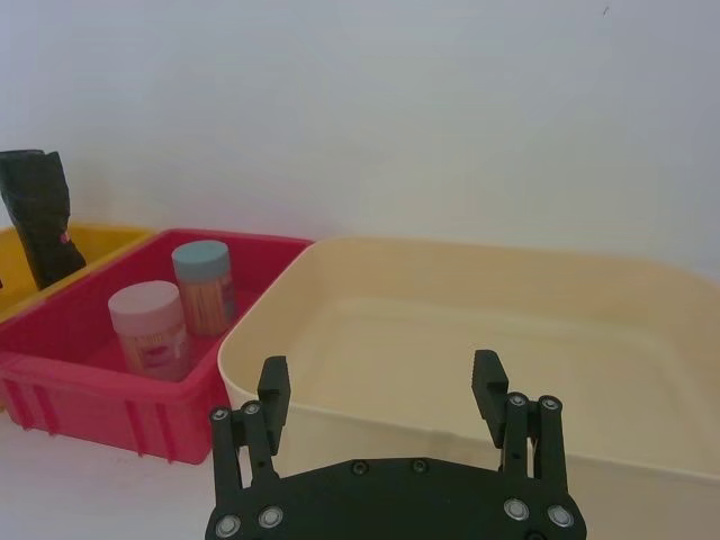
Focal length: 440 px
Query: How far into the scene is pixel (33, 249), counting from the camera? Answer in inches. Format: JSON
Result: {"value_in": 17}
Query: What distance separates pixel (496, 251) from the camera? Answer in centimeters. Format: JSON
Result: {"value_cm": 43}
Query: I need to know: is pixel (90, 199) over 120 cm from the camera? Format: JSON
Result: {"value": false}
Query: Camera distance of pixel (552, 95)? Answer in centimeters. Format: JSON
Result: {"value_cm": 36}
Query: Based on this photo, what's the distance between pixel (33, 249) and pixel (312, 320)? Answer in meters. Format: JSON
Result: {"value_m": 0.28}
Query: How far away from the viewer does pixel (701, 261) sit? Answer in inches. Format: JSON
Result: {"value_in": 15}
